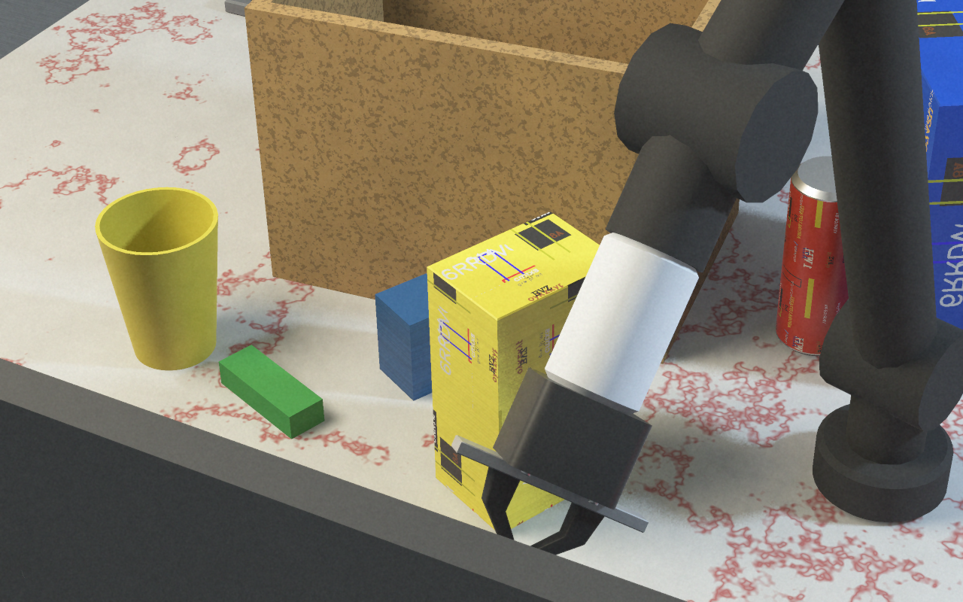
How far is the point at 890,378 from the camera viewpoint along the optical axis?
1.041 m

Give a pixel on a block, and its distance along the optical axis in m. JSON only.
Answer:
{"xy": [271, 391], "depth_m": 1.181}

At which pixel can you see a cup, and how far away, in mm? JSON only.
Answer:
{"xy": [167, 280], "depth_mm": 1176}

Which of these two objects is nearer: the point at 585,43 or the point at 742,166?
the point at 742,166

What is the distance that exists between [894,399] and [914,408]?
13 mm

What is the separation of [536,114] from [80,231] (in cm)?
41.5

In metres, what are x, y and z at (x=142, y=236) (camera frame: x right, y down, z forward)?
(-0.234, -0.044, 1.234)

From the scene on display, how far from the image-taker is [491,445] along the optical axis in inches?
41.66

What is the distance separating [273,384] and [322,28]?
23.7 centimetres

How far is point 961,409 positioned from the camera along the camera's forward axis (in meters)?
1.184

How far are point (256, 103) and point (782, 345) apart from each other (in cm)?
40.1

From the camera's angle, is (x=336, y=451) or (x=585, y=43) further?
(x=585, y=43)

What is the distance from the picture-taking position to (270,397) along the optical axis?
46.30 inches

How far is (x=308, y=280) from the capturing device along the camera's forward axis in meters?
1.308

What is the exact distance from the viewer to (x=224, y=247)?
1.350 metres

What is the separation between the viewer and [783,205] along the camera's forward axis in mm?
1384

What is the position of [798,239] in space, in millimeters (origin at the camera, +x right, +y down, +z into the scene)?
(210, -41, 1182)

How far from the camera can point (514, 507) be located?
1.090 m

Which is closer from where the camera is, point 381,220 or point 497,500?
point 497,500
